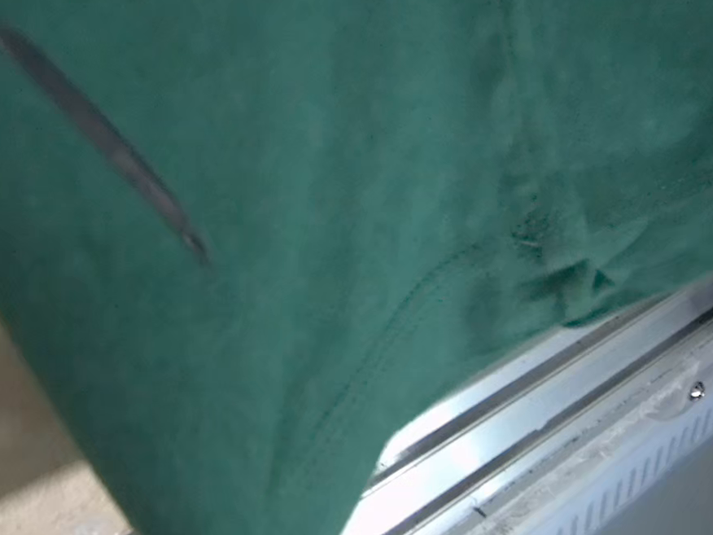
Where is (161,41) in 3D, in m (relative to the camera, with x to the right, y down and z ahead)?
(-0.031, -0.033, 0.082)

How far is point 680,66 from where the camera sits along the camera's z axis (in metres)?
0.148

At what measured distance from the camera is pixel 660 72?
0.146 m

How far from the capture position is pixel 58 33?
0.076m

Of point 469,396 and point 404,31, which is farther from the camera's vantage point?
point 469,396

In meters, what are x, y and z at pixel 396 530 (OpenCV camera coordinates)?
(0.012, 0.085, 0.195)

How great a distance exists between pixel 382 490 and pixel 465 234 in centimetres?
9.1

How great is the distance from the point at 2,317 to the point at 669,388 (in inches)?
11.54

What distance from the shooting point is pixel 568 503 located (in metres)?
0.269

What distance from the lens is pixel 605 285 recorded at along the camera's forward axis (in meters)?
0.158

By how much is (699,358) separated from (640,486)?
0.216ft

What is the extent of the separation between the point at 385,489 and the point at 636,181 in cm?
10.8

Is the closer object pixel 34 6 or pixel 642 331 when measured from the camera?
pixel 34 6

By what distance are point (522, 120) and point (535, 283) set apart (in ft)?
0.124

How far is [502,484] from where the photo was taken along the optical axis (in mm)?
230

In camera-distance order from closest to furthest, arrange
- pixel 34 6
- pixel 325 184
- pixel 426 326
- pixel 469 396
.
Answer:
1. pixel 34 6
2. pixel 325 184
3. pixel 426 326
4. pixel 469 396

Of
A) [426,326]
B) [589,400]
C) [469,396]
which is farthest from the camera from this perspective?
[589,400]

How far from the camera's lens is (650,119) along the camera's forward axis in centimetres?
14.8

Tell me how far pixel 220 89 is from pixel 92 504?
0.297ft

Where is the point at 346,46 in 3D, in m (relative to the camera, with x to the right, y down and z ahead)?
(-0.003, -0.036, 0.100)

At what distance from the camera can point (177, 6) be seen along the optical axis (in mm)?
82

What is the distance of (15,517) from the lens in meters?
0.102

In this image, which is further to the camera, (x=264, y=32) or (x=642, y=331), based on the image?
(x=642, y=331)
